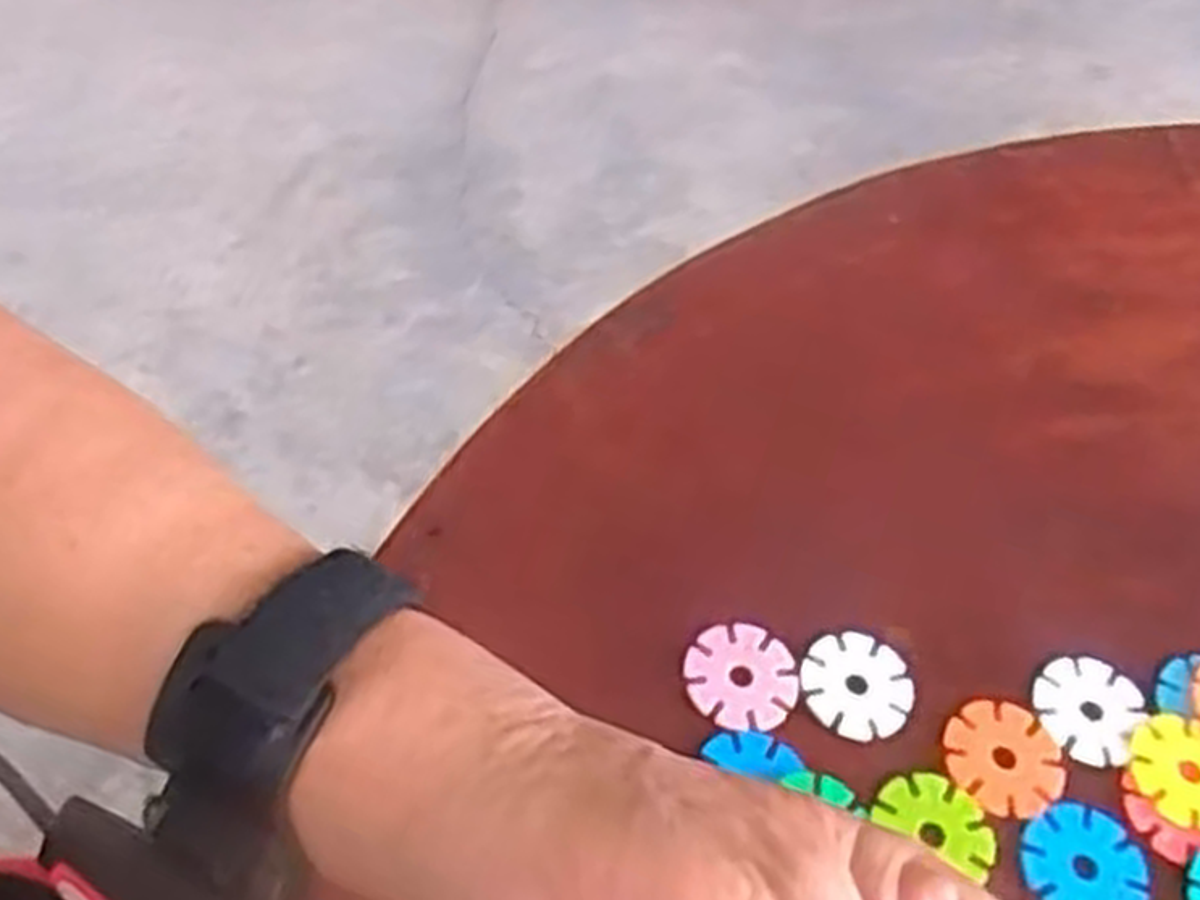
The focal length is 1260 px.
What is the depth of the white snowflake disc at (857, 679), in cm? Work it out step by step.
Opposite edges: (801, 686), (915, 686)
Physical size ≈ 3.3 cm
Size in the image = 915 − 801 = 114 px
Depth = focal length × physical size ÷ size in the image = 1260 × 3.3 ÷ 114 = 36.5 cm
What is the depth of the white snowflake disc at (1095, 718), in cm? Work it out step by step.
Opposite edges: (1031, 701), (1145, 701)
Physical size ≈ 3.3 cm
Size in the image = 1145 − 1031 = 114 px
Depth = focal length × physical size ÷ size in the image = 1260 × 3.3 ÷ 114 = 36.5 cm
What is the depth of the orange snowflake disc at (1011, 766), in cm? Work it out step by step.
Opposite edges: (943, 758), (1064, 758)
Physical size ≈ 3.4 cm
Size in the image = 1064 − 943 = 121 px
Depth = focal length × physical size ÷ size in the image = 1260 × 3.4 ÷ 121 = 35.4 cm
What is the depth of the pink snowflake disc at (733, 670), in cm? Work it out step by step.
Opposite edges: (682, 676), (799, 676)
Physical size ≈ 3.4 cm
Size in the image = 799 − 682 = 117 px
Depth = focal length × physical size ÷ size in the image = 1260 × 3.4 ÷ 117 = 36.6 cm
